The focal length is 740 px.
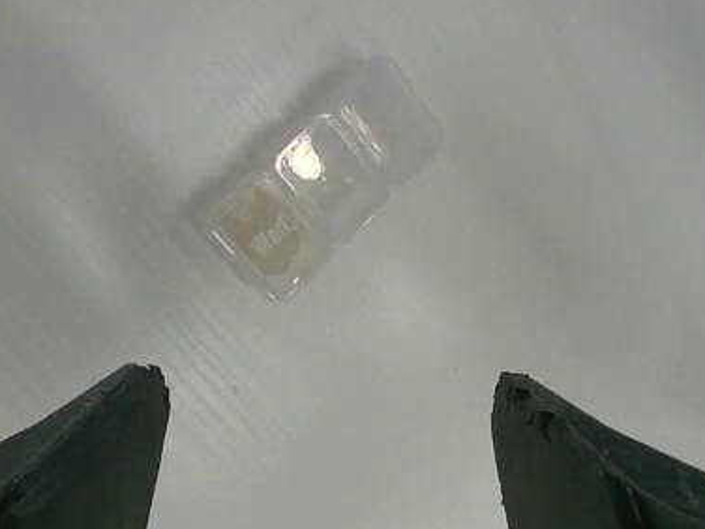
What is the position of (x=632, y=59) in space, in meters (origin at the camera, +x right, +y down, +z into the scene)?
(0.123, -0.090, 0.327)

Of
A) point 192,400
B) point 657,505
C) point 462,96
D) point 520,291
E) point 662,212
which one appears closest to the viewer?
point 657,505

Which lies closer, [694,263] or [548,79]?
[548,79]

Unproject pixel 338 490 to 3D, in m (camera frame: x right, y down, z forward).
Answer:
(-0.006, 0.088, 0.283)

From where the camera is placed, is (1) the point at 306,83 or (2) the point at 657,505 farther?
(1) the point at 306,83

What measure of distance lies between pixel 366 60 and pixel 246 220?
0.241 ft

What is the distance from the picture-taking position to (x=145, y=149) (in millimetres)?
239

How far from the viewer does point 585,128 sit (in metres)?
0.319

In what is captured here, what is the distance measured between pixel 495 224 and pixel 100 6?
168 mm

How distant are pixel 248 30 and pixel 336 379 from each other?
0.422ft

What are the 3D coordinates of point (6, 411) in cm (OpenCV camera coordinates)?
(-10.9, 4.6, 22.8)

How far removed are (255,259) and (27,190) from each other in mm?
77

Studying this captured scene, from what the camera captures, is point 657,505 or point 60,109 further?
point 60,109

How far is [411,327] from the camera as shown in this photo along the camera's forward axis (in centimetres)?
29.0

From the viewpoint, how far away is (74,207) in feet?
0.759

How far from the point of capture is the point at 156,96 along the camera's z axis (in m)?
0.239

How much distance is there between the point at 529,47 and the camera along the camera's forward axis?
302 millimetres

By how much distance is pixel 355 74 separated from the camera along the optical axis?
10.60 inches

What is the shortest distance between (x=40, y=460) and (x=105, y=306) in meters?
0.151

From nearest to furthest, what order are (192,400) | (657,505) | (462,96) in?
1. (657,505)
2. (192,400)
3. (462,96)

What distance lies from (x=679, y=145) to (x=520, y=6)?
108mm

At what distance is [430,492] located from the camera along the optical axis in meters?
0.302

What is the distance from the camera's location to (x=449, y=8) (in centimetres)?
28.3
